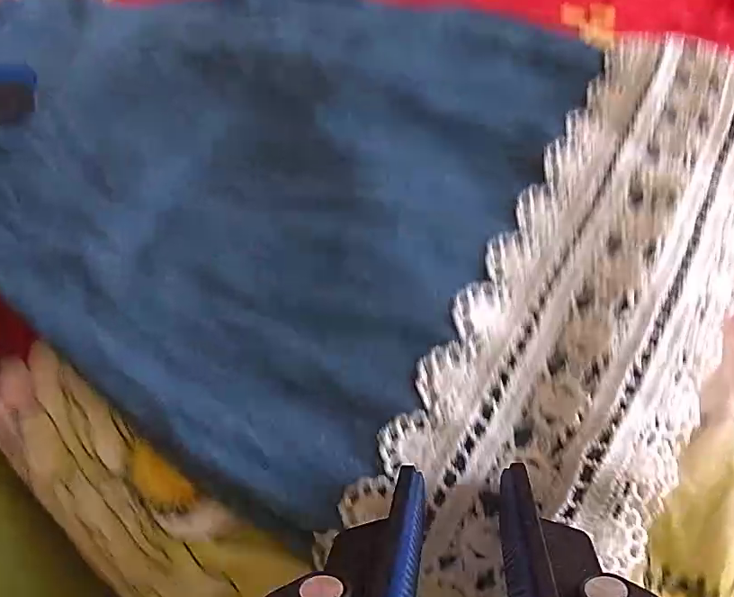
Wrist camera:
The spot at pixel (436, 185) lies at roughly 16.6 cm from the camera.
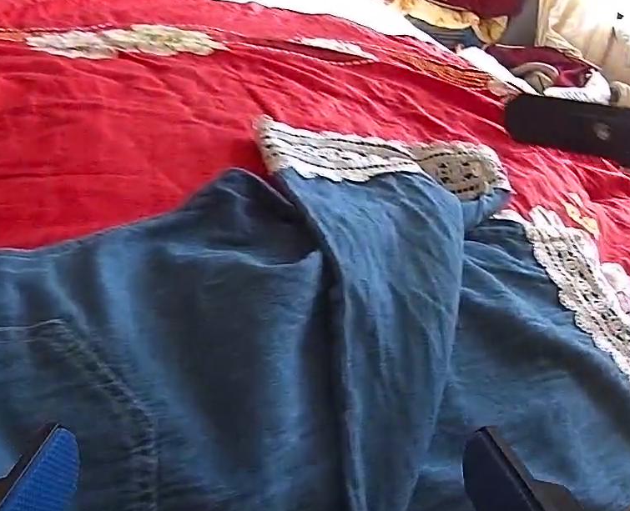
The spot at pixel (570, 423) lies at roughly 22.8 cm from the camera.
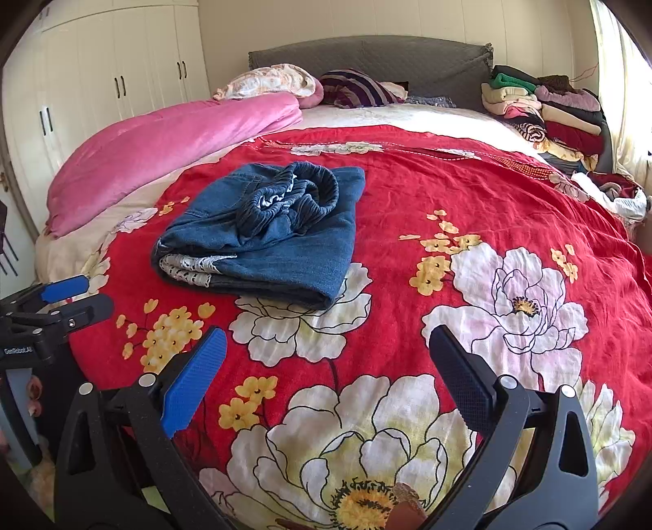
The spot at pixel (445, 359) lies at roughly 9.0 cm from the camera.
